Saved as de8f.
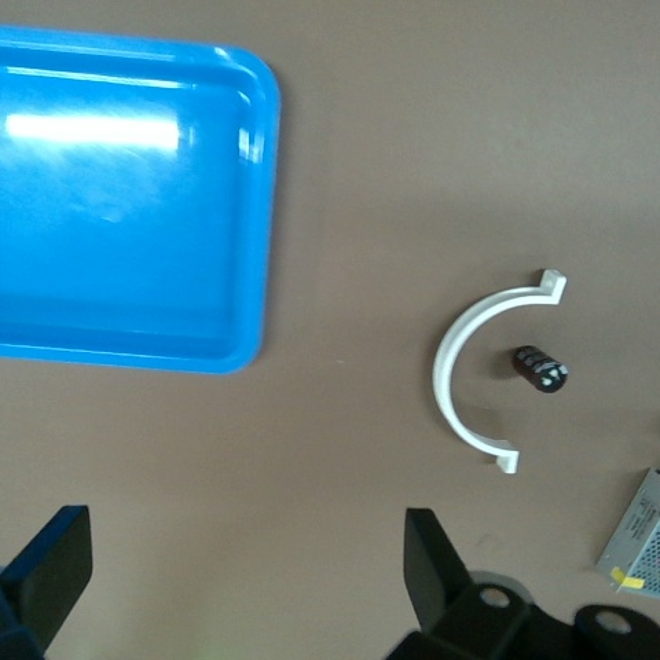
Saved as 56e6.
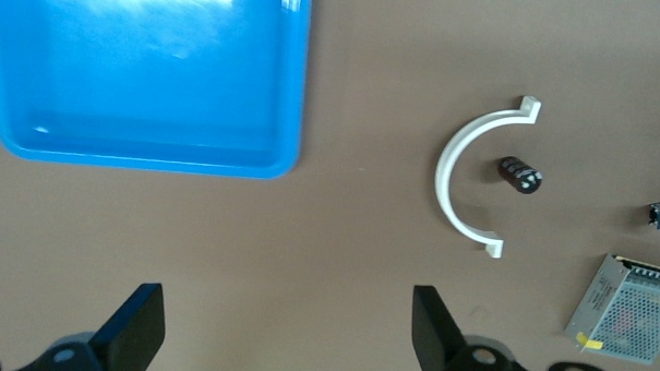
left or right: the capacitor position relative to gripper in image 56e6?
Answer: Right
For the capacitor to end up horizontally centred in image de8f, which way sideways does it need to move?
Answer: Left
